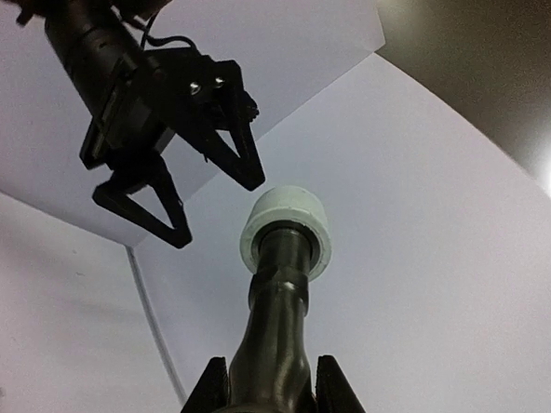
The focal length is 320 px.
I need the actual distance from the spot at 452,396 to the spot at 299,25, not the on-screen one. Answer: 0.838 meters.
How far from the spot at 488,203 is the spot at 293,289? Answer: 0.639 meters.
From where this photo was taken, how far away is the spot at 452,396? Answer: 0.458 meters.
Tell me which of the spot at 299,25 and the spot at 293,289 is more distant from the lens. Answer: The spot at 299,25.
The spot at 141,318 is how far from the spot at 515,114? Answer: 1.046 meters.
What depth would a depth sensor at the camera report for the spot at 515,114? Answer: 0.607 meters.
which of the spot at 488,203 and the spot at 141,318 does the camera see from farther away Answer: The spot at 141,318.
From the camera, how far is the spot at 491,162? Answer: 0.587 meters.
